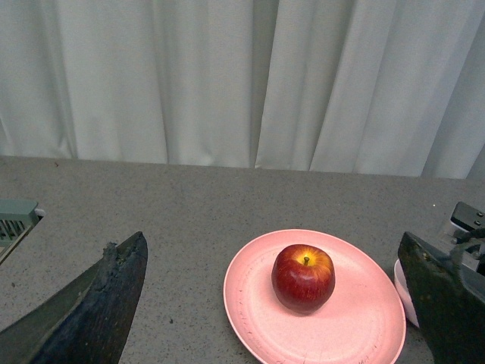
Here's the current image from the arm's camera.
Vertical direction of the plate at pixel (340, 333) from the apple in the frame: down
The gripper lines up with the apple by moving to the right.
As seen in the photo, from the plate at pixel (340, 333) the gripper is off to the left.
